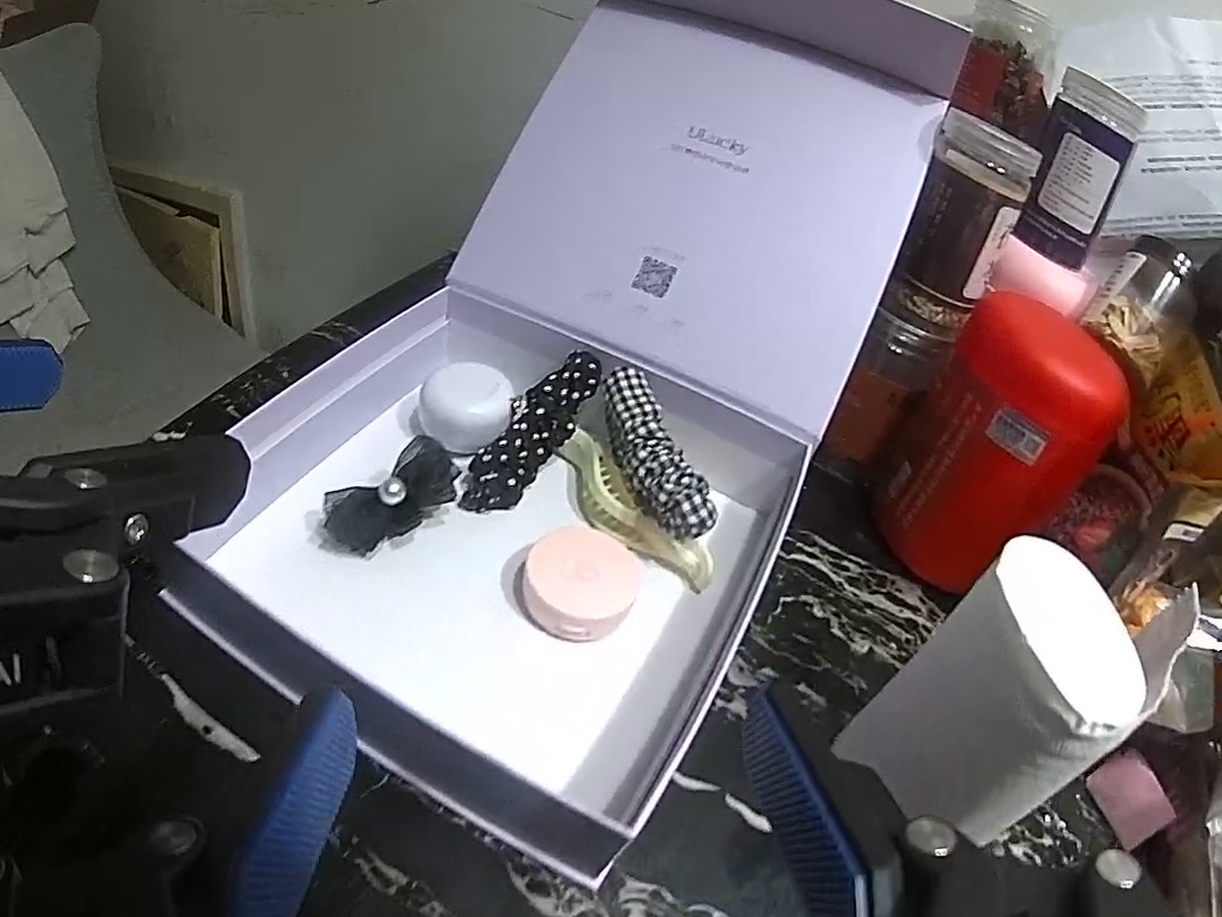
### What is the distance between the camera and the polka-dot scrunchie seen at (507,466), in centimeters? No need to be exact.
34cm

### What does the pink round compact seen at (583,578) measure across, in centimeters? No need to be exact.
5cm

### checking depth order, the pink round compact seen at (583,578) or the lilac gift box seen at (696,209) nearer the camera?
The pink round compact

### What is the distance between the camera and the black bow clip seen at (361,517), in centimeters? No need to be exact.
29cm

